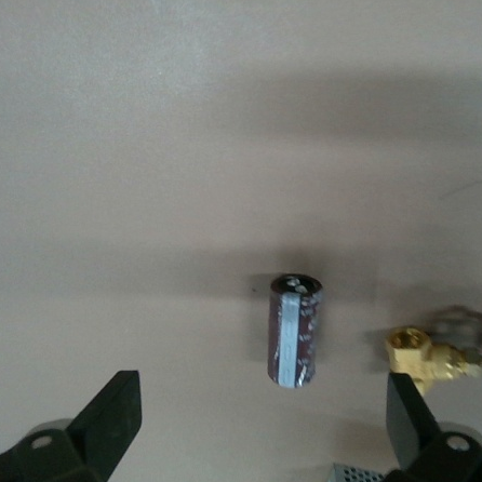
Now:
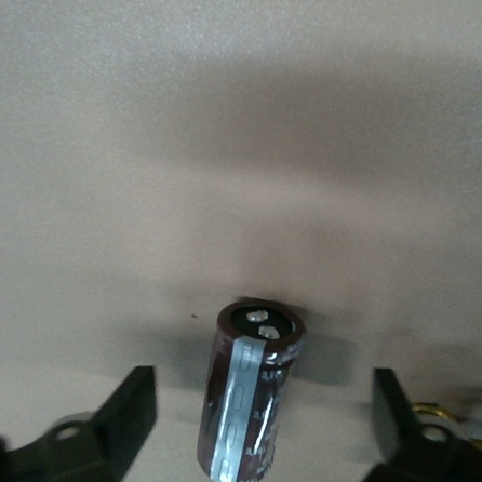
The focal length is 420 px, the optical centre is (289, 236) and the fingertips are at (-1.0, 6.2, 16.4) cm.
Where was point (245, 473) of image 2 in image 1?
[299, 378]
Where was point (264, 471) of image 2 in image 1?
[311, 376]
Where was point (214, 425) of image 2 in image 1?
[276, 348]
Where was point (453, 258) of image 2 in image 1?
[404, 231]
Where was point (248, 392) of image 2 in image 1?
[294, 324]
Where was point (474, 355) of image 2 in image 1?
[430, 290]
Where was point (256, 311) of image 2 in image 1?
[292, 280]
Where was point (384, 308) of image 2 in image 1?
[368, 268]
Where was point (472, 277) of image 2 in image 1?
[417, 240]
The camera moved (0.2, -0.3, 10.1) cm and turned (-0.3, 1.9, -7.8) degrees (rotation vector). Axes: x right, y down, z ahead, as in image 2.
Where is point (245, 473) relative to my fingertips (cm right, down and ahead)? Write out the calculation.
Same point in image 1: (299, 378)
Lens distortion: small
Without the rotation = (299, 378) rotated by (0.3, -1.9, 7.8) degrees = (266, 375)
Parallax in y = 375 − 473 = -98 px
Pixels from centre = 375 − 236 = 139 px
Depth = (focal length × move down − pixels from centre × move ahead) ÷ parallax = (420 × (-0.3) − 139 × 10.1) ÷ (-98) = (-126 − 1403.9) ÷ (-98) = -1529.9 ÷ (-98) = 15.6 cm
Right of the camera = (x − centre x) × depth ÷ focal length = (245 − 289) × 15.6 ÷ 420 = -1.6 cm
Down from the camera = (y − centre y) × depth ÷ focal length = (473 − 236) × 15.6 ÷ 420 = 8.8 cm
From the fingertips = (right, down, depth) − fingertips = (-1.6, 8.8, 15.6) − (-1.0, 6.2, 16.4) = (-0.6, 2.6, -0.8) cm
Would the fingertips close on that exact spot? no
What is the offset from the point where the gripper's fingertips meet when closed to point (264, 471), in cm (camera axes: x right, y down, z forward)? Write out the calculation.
Same point in image 1: (311, 376)
Lens distortion: small
Without the rotation = (311, 376) rotated by (0.3, -1.9, 7.8) degrees = (278, 374)
Parallax in y = 374 − 471 = -97 px
Pixels from centre = 374 − 236 = 138 px
Depth = (focal length × move down − pixels from centre × move ahead) ÷ parallax = (420 × (-0.3) − 138 × 10.1) ÷ (-97) = (-126 − 1393.8) ÷ (-97) = -1519.8 ÷ (-97) = 15.7 cm
Right of the camera = (x − centre x) × depth ÷ focal length = (264 − 289) × 15.7 ÷ 420 = -0.9 cm
Down from the camera = (y − centre y) × depth ÷ focal length = (471 − 236) × 15.7 ÷ 420 = 8.8 cm
From the fingertips = (right, down, depth) − fingertips = (-0.9, 8.8, 15.7) − (-1.0, 6.2, 16.4) = (0.1, 2.6, -0.7) cm
Would the fingertips close on that exact spot? no
